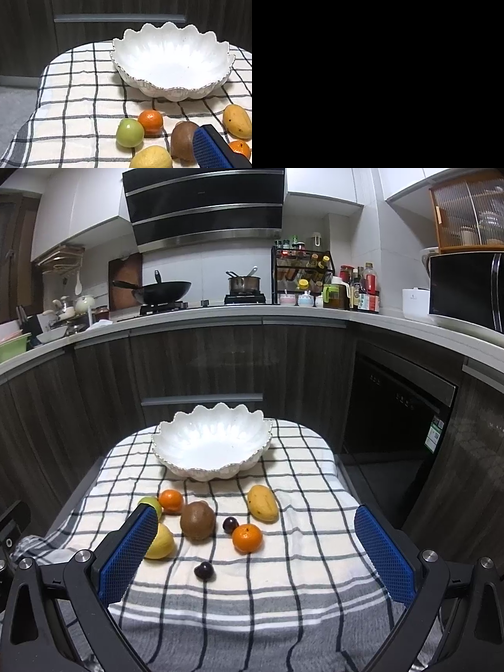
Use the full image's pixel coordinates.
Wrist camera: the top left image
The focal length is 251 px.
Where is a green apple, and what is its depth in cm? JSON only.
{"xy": [129, 133], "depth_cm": 37.8}
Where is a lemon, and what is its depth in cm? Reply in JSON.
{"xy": [150, 165], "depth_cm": 30.6}
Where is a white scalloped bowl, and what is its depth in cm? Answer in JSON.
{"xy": [174, 63], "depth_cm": 60.2}
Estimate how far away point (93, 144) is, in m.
0.408
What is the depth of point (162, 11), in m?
1.028
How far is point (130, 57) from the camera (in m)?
0.611
